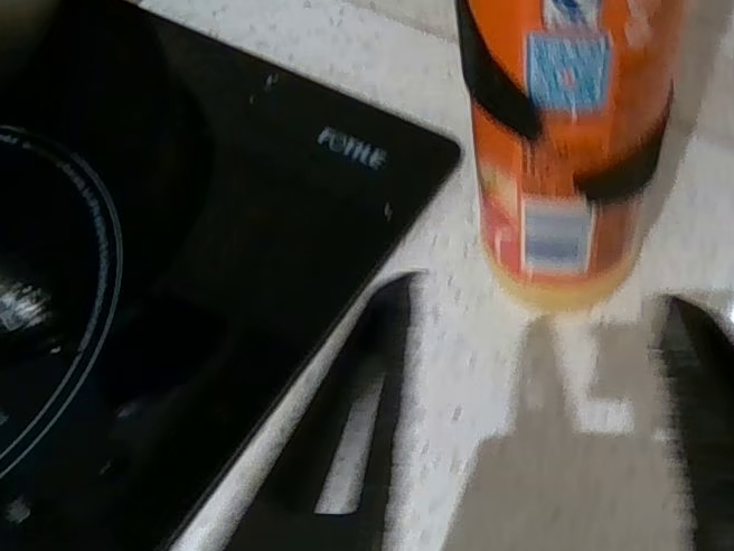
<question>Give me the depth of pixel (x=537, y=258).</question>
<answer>about 8.4 inches</answer>
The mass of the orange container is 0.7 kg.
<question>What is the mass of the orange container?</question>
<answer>The mass of the orange container is 0.7 kg.</answer>
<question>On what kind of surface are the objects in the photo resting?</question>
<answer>The objects are resting on a light-coloured, speckled countertop.</answer>
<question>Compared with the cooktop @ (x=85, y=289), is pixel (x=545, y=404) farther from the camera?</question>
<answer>no</answer>
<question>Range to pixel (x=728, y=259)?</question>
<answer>about 8.9 inches</answer>
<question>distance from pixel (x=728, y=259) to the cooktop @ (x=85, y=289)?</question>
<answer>about 8.5 inches</answer>
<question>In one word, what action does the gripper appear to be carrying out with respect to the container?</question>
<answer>Grasping</answer>
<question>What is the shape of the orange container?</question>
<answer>Roughly cylindrical</answer>
